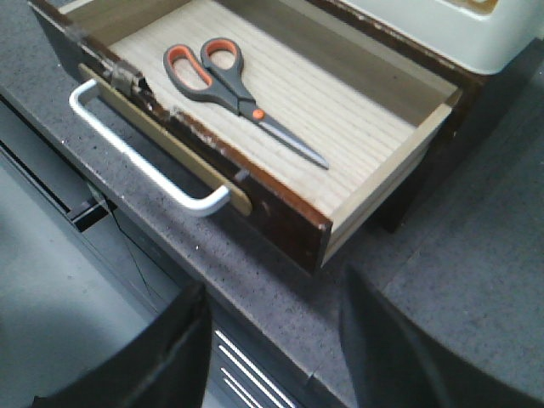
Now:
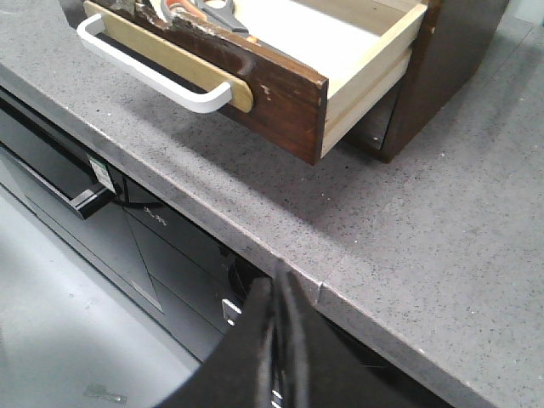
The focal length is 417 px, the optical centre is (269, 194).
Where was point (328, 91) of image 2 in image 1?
[332, 229]
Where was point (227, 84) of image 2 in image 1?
[225, 189]
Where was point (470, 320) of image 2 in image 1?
out of view
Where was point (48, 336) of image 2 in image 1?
[45, 316]
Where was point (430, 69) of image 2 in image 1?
[447, 156]
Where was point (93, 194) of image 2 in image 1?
[89, 207]
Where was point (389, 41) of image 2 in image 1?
[404, 155]
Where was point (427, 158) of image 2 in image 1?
[435, 229]
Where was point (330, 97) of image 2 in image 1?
[334, 231]
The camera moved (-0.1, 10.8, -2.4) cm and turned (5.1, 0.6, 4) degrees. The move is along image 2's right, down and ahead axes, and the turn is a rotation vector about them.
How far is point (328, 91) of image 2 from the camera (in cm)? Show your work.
Match in image 1: (332, 229)
Lens distortion: small
With the camera's turn undone = (332, 229) rotated by (-5.1, -0.6, -4) degrees = (332, 262)
Parallax in y = 262 - 91 = 171 px
Pixels from centre = 262 - 194 = 68 px
Depth = (focal length * move down - pixels from centre * move ahead) / parallax = (417 * 10.8 - 68 * (-2.4)) / 171 = (4503.6 - (-163.2)) / 171 = 4666.8 / 171 = 27.3 cm
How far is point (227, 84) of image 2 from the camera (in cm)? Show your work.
Match in image 1: (225, 189)
Lens distortion: small
With the camera's turn undone = (225, 189) rotated by (-5.1, -0.6, -4) degrees = (221, 229)
Parallax in y = 229 - 84 = 145 px
Pixels from centre = 229 - 194 = 35 px
Depth = (focal length * move down - pixels from centre * move ahead) / parallax = (417 * 10.8 - 35 * (-2.4)) / 145 = (4503.6 - (-84)) / 145 = 4587.6 / 145 = 31.6 cm
